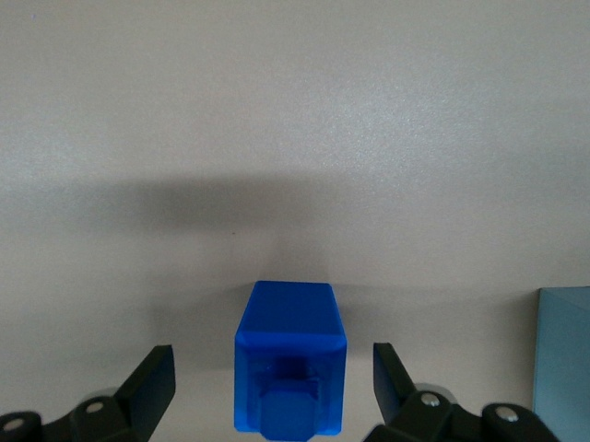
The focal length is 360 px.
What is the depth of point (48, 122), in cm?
19.9
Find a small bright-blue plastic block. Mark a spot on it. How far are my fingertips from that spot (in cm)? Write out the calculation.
Where the fingertips would meet: pixel (276, 343), depth: about 15.5 cm
Small bright-blue plastic block: pixel (289, 336), depth: about 14.7 cm
Ahead = object depth - fingertip depth = 14.7 - 15.5 = -0.8 cm
Right of the fingertips: about 0.6 cm
Down from the fingertips: about -0.6 cm
Total distance = sqrt(ahead^2 + right^2 + down^2) = sqrt((-0.8)^2 + 0.6^2 + (-0.6)^2) = 1.2 cm
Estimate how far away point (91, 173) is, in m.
0.203
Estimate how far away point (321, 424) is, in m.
0.148
